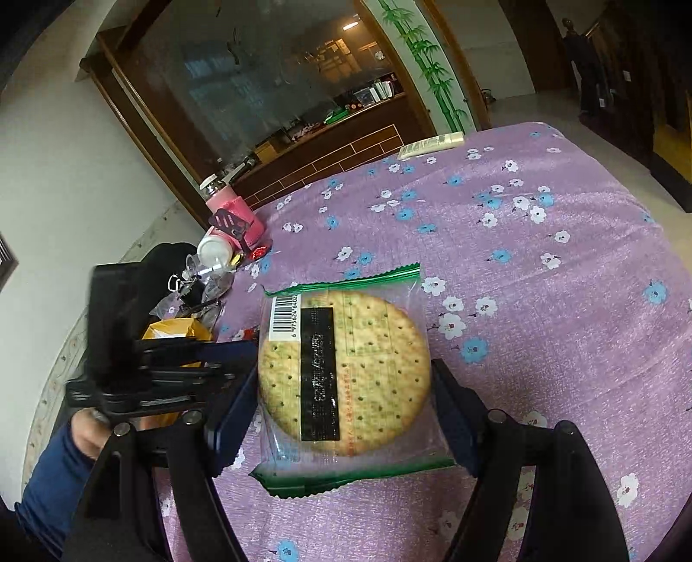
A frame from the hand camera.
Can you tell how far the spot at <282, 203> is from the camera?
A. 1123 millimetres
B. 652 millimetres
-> B
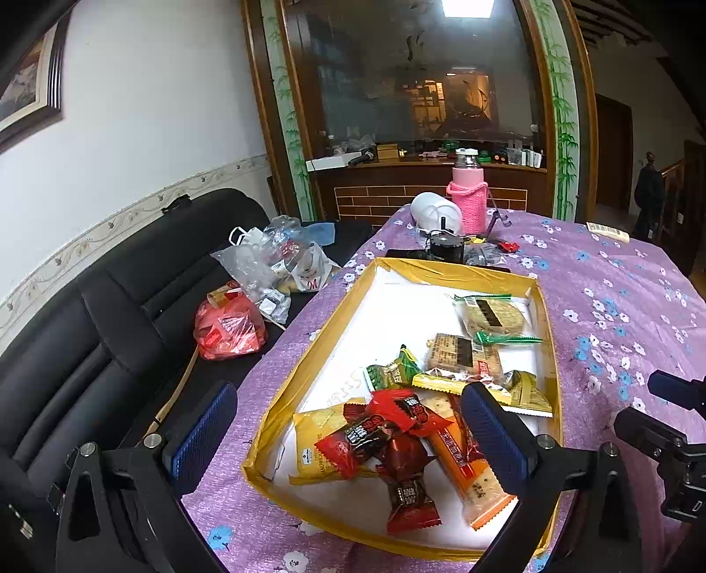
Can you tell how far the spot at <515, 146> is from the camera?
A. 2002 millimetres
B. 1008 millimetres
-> B
